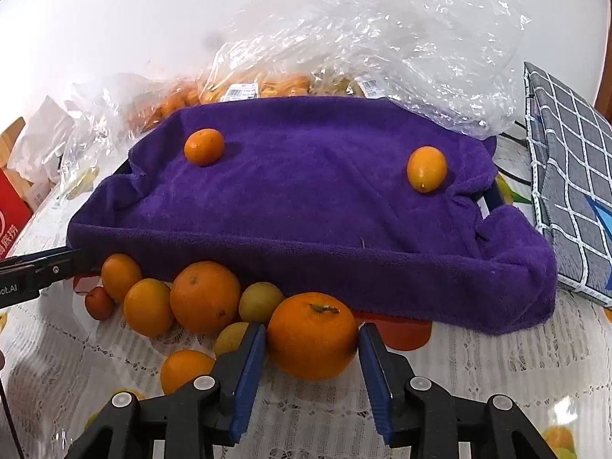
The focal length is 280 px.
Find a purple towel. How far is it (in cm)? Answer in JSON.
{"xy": [308, 202], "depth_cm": 20.4}
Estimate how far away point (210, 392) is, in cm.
6.9
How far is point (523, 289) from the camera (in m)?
0.116
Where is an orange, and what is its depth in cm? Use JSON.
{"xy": [313, 329], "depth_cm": 10.8}
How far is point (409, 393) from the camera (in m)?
0.070
